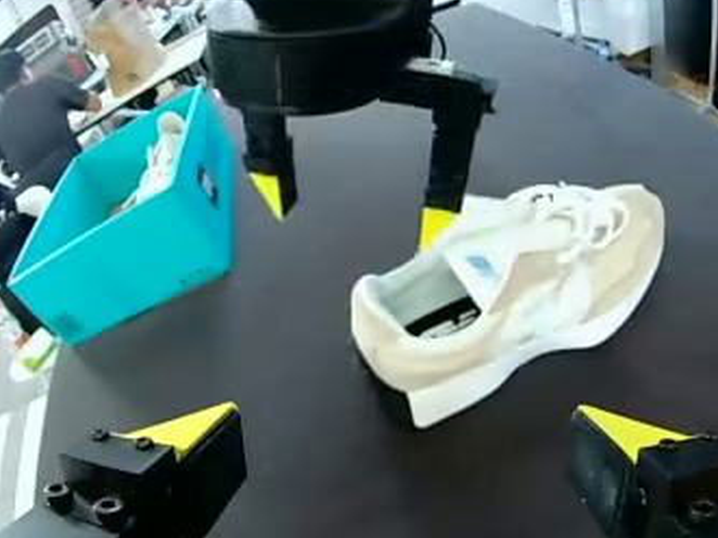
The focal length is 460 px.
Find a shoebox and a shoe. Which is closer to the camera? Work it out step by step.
Shoebox: at (98, 261), depth ≈ 46.4 cm
Shoe: at (532, 276), depth ≈ 29.1 cm
Depths: 29.1 < 46.4
Closer: shoe
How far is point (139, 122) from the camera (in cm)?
71.6
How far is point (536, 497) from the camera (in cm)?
27.3
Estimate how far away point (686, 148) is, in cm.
47.7
